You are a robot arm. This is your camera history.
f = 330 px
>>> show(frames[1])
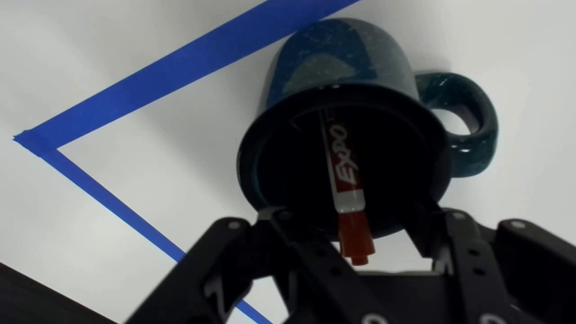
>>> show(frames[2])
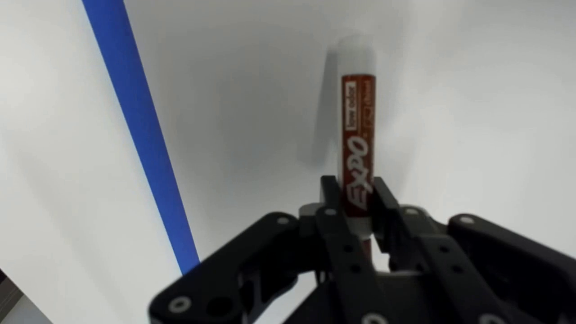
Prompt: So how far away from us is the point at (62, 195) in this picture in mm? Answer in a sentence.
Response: I'd say 285 mm.

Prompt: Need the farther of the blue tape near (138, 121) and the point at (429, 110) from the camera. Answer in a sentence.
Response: The blue tape near (138, 121) is further.

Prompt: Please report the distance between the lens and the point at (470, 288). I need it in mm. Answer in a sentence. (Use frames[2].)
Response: The depth is 81 mm.

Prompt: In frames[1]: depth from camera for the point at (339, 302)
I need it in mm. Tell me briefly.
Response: Roughly 75 mm from the viewpoint.

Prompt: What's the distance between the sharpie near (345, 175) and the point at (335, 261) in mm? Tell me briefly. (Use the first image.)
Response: Roughly 82 mm.

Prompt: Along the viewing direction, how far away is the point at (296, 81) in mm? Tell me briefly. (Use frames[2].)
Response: 184 mm.

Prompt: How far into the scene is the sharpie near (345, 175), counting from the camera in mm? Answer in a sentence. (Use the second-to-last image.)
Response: It's roughly 170 mm from the lens.

